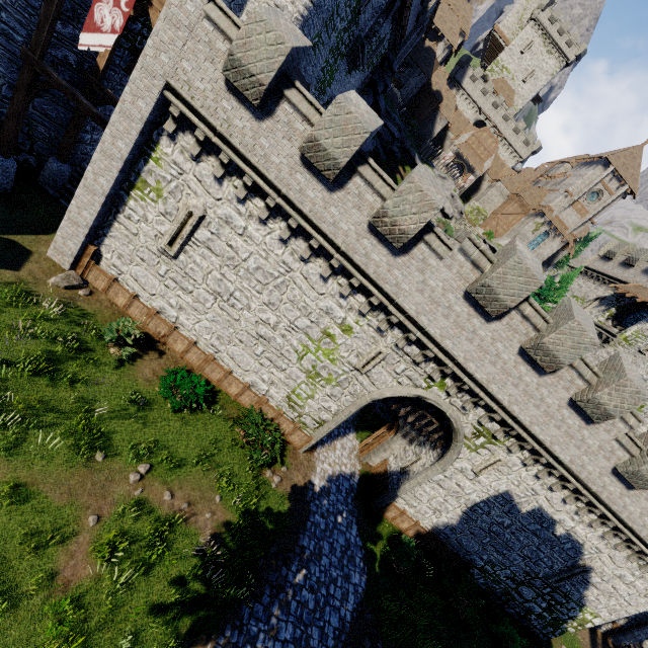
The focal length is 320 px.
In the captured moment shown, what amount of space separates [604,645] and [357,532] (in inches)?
963

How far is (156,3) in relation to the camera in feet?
32.7

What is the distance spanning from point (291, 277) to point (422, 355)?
5.95 m

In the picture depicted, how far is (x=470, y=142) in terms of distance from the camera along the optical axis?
48688mm

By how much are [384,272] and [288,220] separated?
3.88 metres

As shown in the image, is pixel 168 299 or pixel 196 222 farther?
pixel 168 299

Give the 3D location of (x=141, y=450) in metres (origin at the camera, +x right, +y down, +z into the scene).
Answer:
(-5.94, 4.10, 10.53)

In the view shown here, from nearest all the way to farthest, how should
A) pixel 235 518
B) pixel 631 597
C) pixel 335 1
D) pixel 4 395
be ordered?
pixel 4 395 < pixel 235 518 < pixel 335 1 < pixel 631 597

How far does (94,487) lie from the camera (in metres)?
9.01

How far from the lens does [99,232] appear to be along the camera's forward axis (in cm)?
1265

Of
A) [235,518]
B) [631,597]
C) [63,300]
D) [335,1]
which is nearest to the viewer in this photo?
[235,518]

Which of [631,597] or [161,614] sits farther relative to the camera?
[631,597]

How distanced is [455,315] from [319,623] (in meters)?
11.4

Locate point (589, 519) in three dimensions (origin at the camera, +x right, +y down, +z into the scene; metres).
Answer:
(12.34, 9.10, 15.05)

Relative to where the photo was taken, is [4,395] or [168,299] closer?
[4,395]

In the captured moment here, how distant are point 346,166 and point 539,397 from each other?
10970 mm

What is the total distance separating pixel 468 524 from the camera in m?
16.2

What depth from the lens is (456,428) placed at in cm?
1373

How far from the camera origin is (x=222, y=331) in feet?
44.9

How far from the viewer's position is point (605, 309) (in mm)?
30188

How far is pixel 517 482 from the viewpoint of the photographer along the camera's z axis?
14.8 metres

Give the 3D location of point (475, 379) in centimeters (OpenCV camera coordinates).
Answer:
(577, 210, 1236)

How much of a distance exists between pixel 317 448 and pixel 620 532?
14.3m
